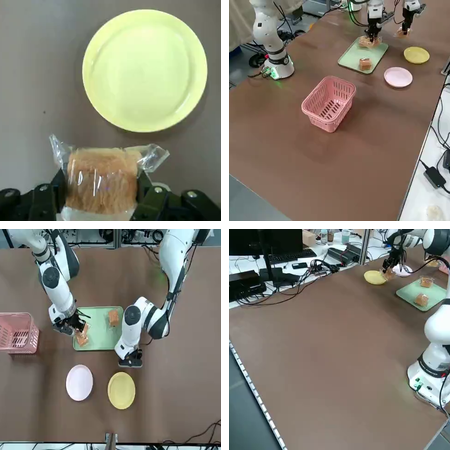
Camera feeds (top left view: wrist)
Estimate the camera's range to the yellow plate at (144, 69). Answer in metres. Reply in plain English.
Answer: The yellow plate at (144, 69) is at a depth of 0.282 m.
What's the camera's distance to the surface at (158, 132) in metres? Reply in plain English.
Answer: The distance between the lens and the surface at (158, 132) is 0.281 m.
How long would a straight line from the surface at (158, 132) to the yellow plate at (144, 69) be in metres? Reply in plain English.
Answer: The vector from the surface at (158, 132) to the yellow plate at (144, 69) has a length of 0.103 m.
